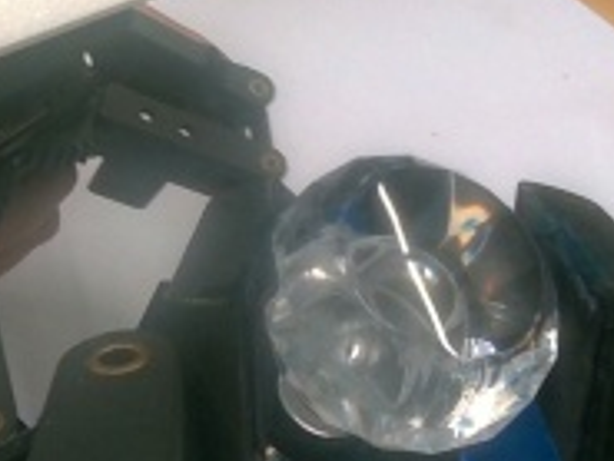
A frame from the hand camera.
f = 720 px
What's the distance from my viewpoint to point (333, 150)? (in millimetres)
~369 mm.
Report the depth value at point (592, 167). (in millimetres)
~381 mm.
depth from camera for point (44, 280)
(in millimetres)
~290 mm.
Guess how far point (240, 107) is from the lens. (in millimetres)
~193 mm.
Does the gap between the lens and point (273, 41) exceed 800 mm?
Nope.
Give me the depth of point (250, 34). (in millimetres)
~445 mm.
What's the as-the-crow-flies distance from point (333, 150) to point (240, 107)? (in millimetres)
~178 mm.
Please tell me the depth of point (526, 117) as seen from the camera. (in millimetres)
~410 mm.
